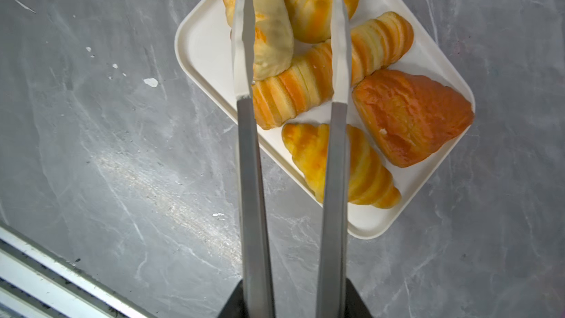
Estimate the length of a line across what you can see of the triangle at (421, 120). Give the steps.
Physical size ≈ 9.6 cm
Edge pixels: (387, 69), (440, 148)
Apparent size = √((440 - 387)² + (148 - 69)²) = 95 px
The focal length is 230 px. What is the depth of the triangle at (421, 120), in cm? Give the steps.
Distance from the camera = focal length · physical size / apparent size = 230 · 9.6 / 95 = 23.2 cm
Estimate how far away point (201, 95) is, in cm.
24.8
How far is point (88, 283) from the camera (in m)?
0.240
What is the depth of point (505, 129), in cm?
31.0
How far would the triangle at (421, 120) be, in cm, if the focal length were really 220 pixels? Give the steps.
Distance from the camera = focal length · physical size / apparent size = 220 · 9.6 / 95 = 22.2 cm
